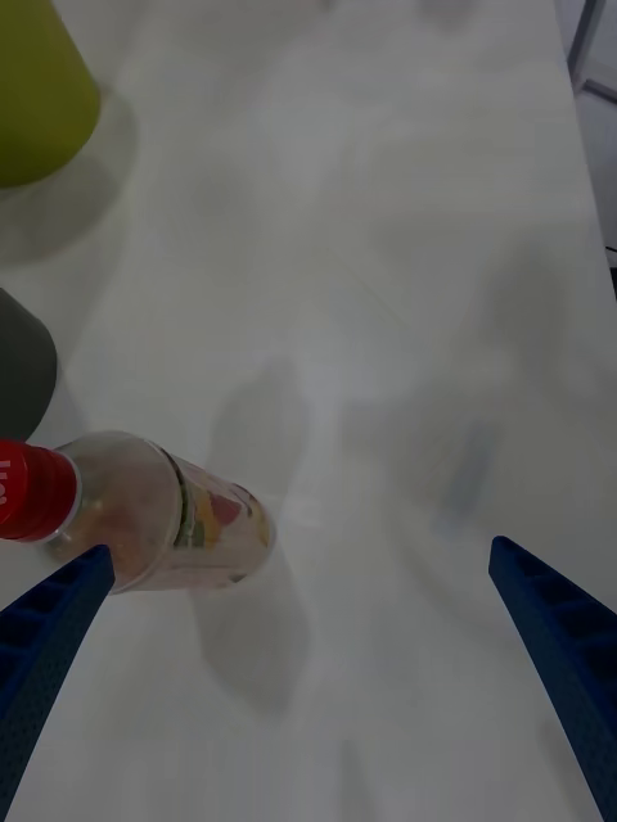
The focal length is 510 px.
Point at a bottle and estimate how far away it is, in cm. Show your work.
Position in the image: (166, 515)
Edge pixels: (137, 437), (137, 590)
Size in pixels = 590 − 437 = 153 px
True size ≈ 6.2 cm
Depth = focal length × true size ÷ size in pixels = 510 × 6.2 ÷ 153 = 20.7 cm
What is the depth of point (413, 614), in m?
0.309
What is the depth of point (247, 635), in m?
0.326
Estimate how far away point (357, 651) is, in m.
0.309
